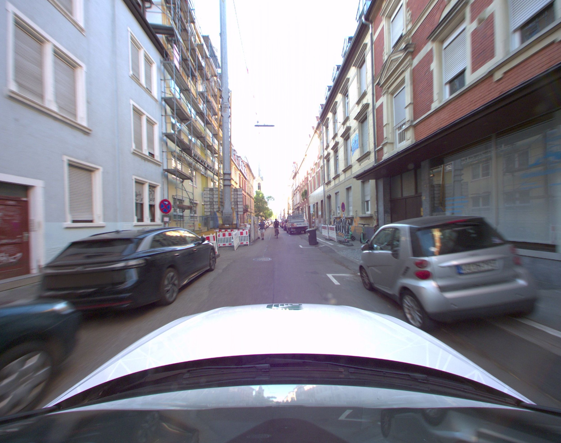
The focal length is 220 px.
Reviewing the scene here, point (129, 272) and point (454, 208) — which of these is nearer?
point (129, 272)

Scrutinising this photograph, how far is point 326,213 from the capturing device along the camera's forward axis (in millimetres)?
22925

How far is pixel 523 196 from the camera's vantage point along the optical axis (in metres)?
5.16

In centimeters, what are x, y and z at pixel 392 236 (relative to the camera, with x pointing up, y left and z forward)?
(-25, -195, 379)

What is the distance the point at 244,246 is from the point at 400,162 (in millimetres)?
9738

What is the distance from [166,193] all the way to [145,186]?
193 cm

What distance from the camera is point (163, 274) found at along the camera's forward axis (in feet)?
13.9

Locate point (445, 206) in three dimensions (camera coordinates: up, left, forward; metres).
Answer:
(0.51, -5.73, 7.55)

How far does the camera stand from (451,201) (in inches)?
287

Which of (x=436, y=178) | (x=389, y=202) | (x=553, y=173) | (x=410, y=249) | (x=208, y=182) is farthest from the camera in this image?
(x=208, y=182)

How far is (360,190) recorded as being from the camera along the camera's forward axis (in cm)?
1369

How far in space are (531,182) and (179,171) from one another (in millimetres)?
14340

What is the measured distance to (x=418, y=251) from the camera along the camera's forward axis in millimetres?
3069

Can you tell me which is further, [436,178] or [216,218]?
[216,218]

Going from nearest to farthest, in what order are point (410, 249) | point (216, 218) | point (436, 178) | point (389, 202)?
point (410, 249) < point (436, 178) < point (389, 202) < point (216, 218)

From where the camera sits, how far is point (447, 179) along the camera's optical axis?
744 centimetres

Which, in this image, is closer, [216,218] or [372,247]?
[372,247]

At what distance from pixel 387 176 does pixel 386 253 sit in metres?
7.98

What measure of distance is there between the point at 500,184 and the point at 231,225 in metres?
15.1

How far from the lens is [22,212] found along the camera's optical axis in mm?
5930

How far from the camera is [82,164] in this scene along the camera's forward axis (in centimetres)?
758

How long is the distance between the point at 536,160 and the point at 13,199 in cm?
1238

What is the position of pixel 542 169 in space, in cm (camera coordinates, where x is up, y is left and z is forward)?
(113, -578, 478)
